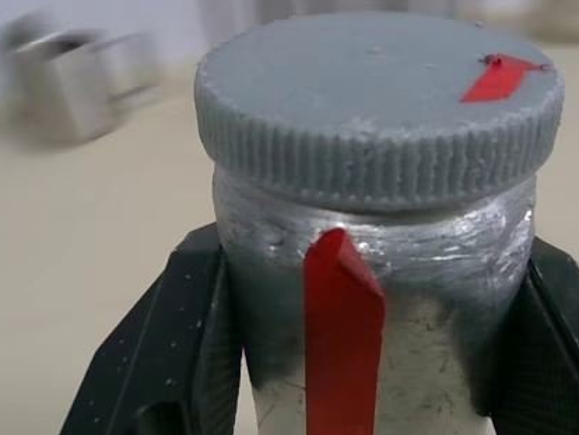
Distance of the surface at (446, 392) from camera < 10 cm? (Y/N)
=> Y
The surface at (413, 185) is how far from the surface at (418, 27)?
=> 38 mm
